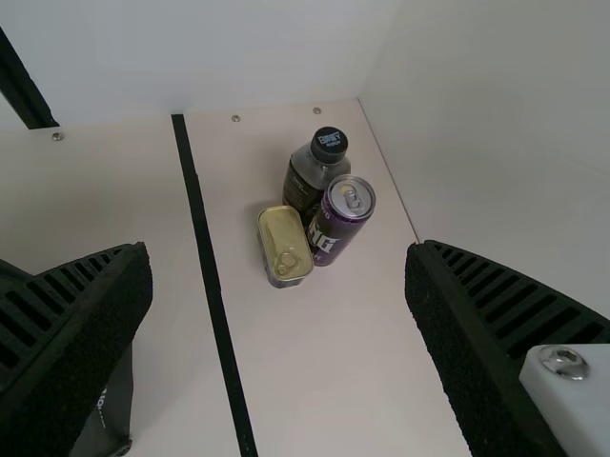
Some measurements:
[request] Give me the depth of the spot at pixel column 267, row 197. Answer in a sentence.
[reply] Looking through the camera, the spot at pixel column 267, row 197 is about 21.8 inches away.
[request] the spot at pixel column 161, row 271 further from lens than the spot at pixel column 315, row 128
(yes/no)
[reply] No.
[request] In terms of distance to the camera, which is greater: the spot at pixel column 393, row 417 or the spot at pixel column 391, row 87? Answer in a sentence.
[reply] In terms of distance to the camera, between the spot at pixel column 393, row 417 and the spot at pixel column 391, row 87 the larger belongs to the spot at pixel column 391, row 87.
